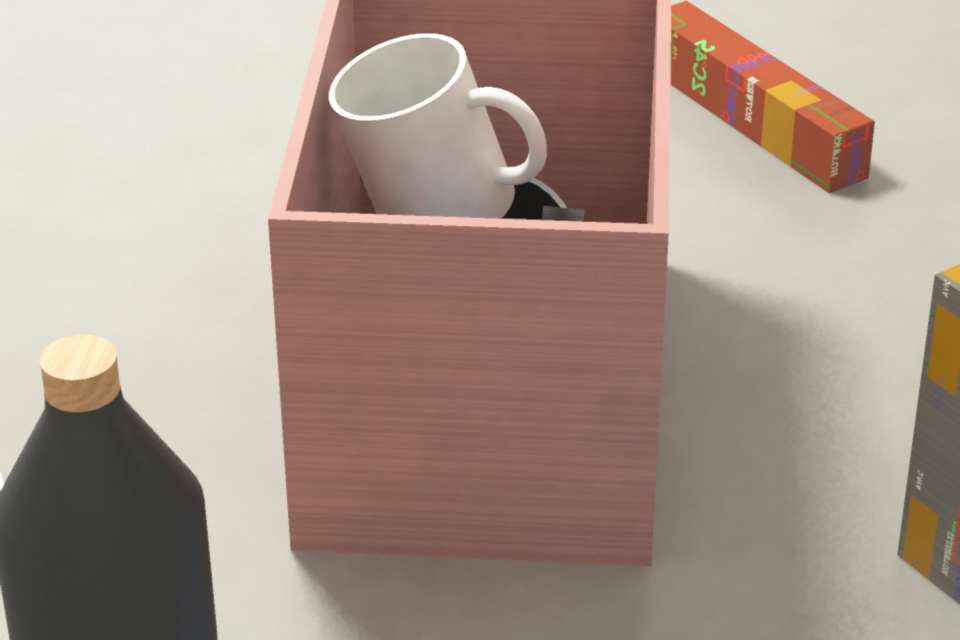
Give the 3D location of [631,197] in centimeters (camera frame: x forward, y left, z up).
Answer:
(148.4, -9.7, 7.8)

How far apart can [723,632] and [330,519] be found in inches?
8.76

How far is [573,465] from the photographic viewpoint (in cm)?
123.9

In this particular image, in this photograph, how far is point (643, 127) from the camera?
4.768 ft

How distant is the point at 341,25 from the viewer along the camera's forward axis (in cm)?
136.4

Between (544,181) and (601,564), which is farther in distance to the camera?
(544,181)

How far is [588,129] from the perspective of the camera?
145.7 cm

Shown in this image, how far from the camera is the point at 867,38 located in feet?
5.784

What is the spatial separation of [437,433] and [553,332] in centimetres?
9.2

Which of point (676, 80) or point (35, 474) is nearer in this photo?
point (35, 474)

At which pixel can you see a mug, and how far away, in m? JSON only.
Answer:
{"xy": [433, 135], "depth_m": 1.262}

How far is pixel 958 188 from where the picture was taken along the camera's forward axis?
1.591m

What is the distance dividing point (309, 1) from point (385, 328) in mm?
675

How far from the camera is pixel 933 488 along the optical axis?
1.235 metres

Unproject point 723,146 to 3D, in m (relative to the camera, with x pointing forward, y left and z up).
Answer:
(1.636, -0.172, 0.122)

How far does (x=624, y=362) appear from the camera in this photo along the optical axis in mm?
1197

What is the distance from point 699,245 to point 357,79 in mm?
322

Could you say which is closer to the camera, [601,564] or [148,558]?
[148,558]
